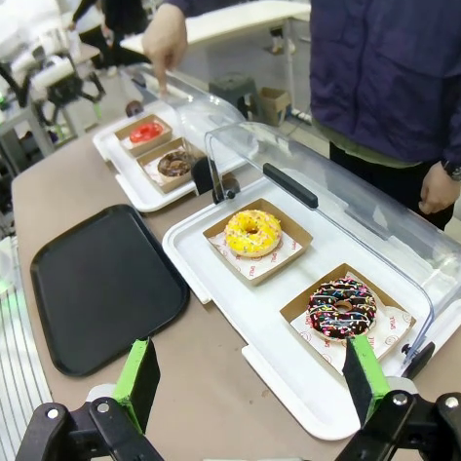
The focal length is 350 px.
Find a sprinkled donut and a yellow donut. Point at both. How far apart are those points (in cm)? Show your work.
Sprinkled donut: at (343, 305), depth ≈ 45.9 cm
Yellow donut: at (254, 231), depth ≈ 58.7 cm
Gap in the image plane ≈ 15.9 cm
Depth gap = 58.7 - 45.9 = 12.8 cm
Straight-line distance = √(gap in the image plane² + depth gap²) = √(15.9² + 12.8²) = 20.4 cm
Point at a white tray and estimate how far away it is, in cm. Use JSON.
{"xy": [308, 387], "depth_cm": 42.0}
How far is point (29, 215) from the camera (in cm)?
74.9
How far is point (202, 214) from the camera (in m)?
0.635
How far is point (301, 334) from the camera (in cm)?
46.4
